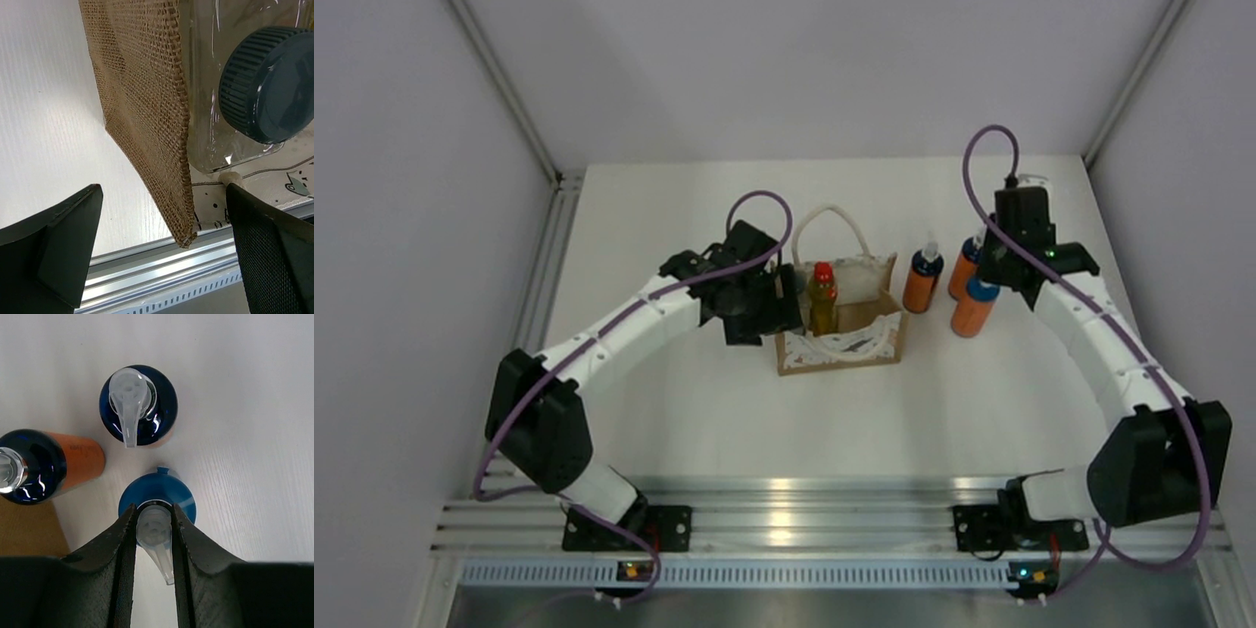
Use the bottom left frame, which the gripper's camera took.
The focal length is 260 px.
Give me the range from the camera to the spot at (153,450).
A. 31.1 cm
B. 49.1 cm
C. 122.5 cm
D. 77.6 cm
A.
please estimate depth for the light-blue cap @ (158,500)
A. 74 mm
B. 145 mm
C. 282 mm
B.
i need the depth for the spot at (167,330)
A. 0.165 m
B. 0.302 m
B.
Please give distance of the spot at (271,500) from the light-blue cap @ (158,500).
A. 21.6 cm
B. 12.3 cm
A.
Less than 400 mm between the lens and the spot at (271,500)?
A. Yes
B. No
A.
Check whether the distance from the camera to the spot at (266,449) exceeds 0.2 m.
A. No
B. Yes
B.
